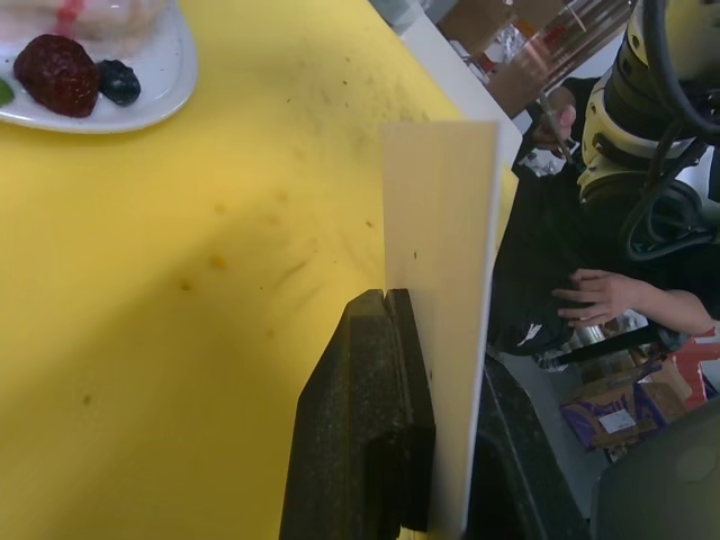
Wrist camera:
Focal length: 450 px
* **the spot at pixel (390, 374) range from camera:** 66 millimeters
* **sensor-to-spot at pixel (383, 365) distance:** 67 millimeters
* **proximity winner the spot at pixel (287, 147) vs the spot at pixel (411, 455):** The spot at pixel (411, 455)
